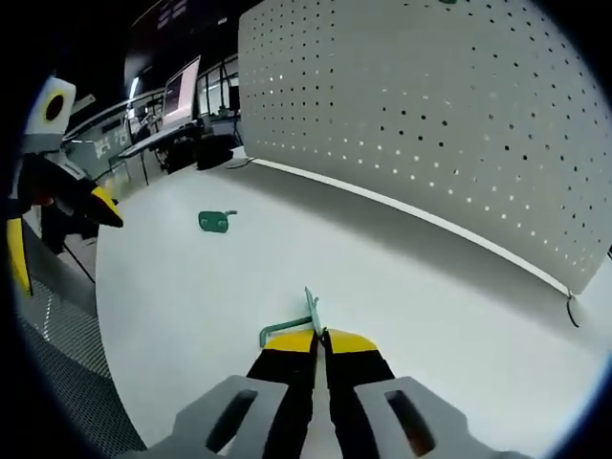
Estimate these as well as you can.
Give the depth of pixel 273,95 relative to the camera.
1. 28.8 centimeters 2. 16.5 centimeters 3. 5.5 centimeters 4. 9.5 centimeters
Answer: 1
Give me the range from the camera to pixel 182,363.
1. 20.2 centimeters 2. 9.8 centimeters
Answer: 2
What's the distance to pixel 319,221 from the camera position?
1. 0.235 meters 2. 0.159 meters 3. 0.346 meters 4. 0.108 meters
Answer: 1
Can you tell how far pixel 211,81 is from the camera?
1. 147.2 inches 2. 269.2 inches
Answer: 1
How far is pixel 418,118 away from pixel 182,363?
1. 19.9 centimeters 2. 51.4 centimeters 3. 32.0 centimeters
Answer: 3
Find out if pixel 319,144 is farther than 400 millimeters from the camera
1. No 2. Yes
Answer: 1
